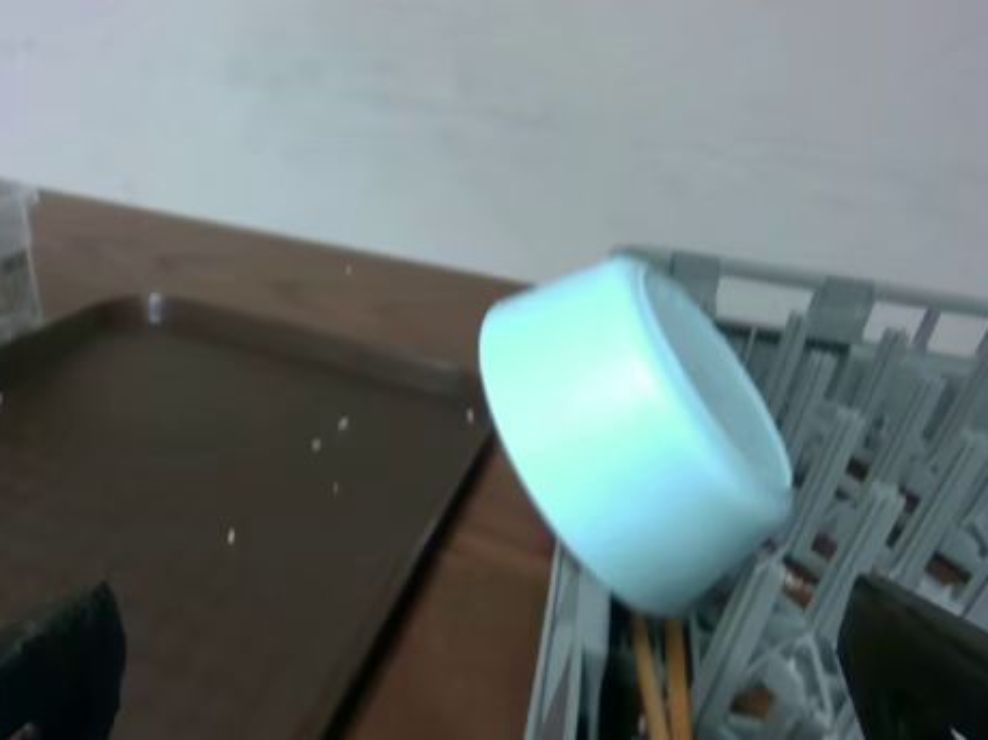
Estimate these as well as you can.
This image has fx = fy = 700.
Q1. How far off is the light-blue cup at 633,431 from whoever took this picture? Use centimeters. Just the number.
A1. 18.7

Q2. Work out how far left or right the light-blue cup at 633,431 is from the claw. Use centimeters. Just the number. Use signs: + is right.
A2. 3.9

